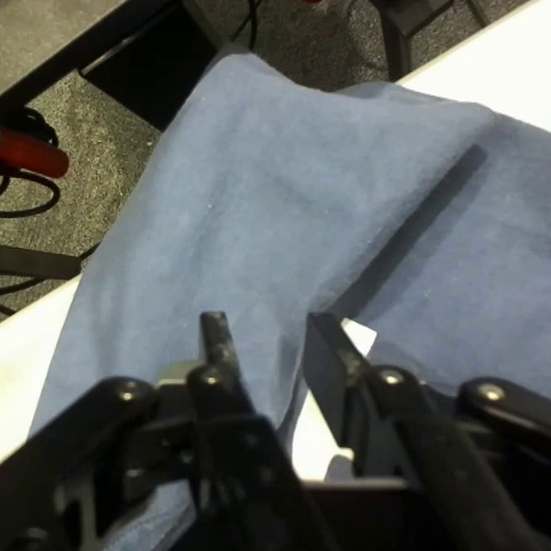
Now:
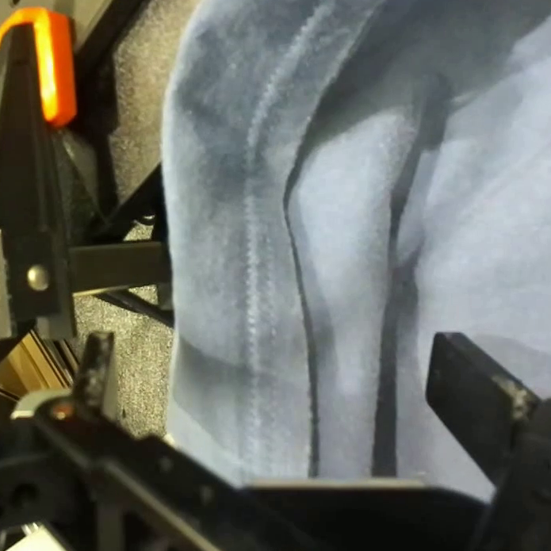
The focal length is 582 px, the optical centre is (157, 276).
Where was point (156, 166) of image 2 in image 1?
out of view
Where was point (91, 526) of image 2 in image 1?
on the gripper
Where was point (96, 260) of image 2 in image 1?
out of view
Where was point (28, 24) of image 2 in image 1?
out of view
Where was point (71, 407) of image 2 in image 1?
on the gripper
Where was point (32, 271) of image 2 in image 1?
out of view
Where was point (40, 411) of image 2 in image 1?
on the gripper
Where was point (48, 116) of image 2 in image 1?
out of view
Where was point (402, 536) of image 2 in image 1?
on the gripper
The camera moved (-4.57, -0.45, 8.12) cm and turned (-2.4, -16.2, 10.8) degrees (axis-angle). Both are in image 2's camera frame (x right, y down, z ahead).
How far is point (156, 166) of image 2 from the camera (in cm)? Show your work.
Match in image 1: out of view, so can't triangulate
Depth by eye ≈ 19.1 cm
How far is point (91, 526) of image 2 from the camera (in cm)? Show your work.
Match in image 1: it moves with the camera, so can't triangulate
Depth by eye ≈ 10.4 cm
